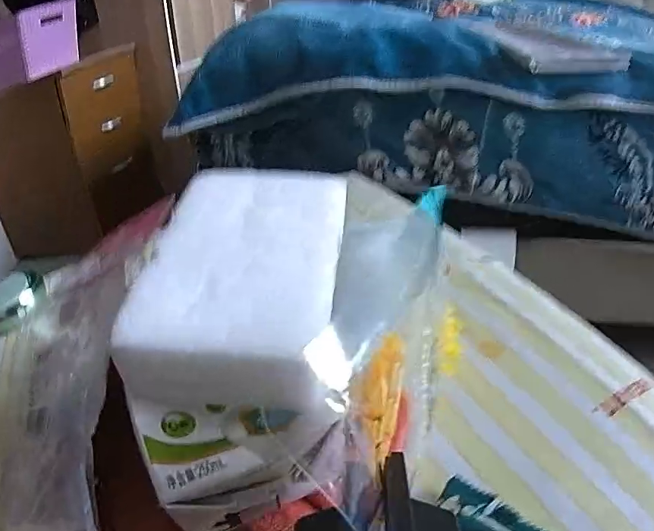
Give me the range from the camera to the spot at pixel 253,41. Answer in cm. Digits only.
49.8
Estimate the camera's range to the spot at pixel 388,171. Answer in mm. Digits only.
589
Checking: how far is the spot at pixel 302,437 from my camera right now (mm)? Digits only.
139
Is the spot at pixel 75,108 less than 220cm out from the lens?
yes
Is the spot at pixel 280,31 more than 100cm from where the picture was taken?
no
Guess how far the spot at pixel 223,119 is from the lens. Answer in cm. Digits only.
51.5
